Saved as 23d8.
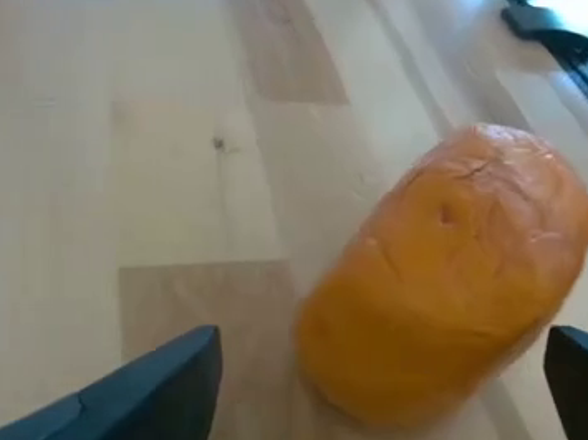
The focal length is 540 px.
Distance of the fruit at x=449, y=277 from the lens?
98 mm.
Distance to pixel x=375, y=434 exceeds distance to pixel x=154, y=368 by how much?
44 mm.
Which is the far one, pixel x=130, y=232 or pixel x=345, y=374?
Pixel x=130, y=232.
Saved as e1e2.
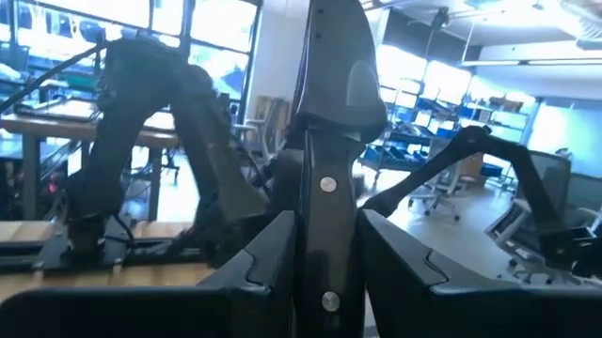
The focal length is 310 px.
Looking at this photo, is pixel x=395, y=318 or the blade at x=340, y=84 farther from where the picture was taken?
The blade at x=340, y=84.
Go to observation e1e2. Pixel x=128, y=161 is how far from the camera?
496 mm.
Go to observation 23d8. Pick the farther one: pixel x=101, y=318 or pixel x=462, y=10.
Pixel x=462, y=10.
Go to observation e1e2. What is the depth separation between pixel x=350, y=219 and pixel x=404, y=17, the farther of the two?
4792 mm.
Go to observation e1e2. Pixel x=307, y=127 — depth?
122 mm.
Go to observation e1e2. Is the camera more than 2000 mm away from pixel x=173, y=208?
Yes.
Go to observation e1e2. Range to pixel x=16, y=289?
448 mm.
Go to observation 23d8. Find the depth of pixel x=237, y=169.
178 mm.
